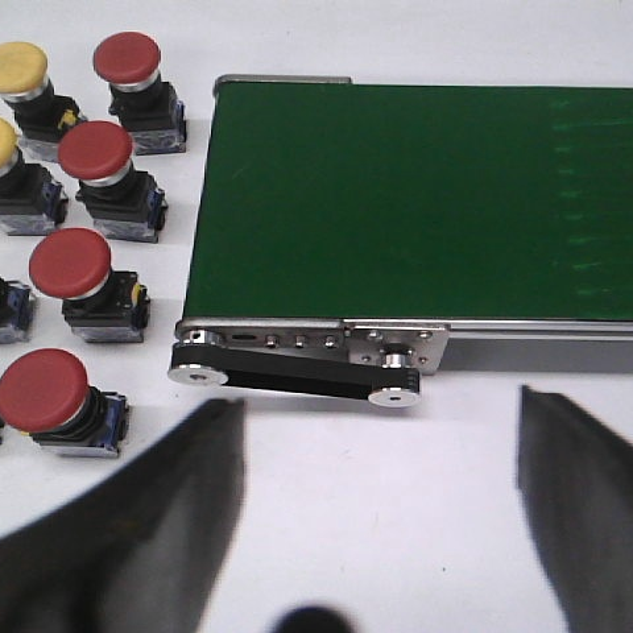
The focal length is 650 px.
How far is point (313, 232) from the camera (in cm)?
33.1
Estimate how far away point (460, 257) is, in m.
0.326
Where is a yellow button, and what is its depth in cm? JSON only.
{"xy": [12, 69], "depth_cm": 36.7}
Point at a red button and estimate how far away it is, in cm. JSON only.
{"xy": [44, 388], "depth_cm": 29.0}
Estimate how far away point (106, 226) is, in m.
0.392
